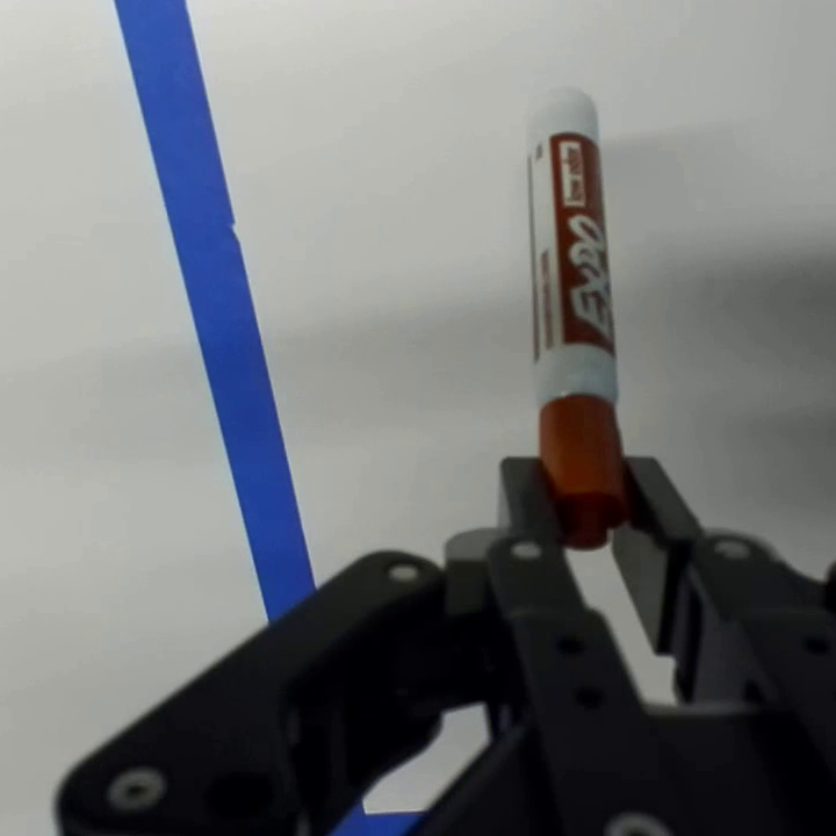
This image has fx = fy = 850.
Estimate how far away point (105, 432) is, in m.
0.331
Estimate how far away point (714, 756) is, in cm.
8.9
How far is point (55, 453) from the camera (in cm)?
33.6
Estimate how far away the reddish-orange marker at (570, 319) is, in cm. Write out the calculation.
Real size ≈ 1.6 cm
Edges: (535, 322), (612, 316)
Size in the image = √((612 − 535)² + (322 − 316)²) = 77 px
Depth = focal length × real size ÷ size in the image = 850 × 1.6 ÷ 77 = 17.7 cm
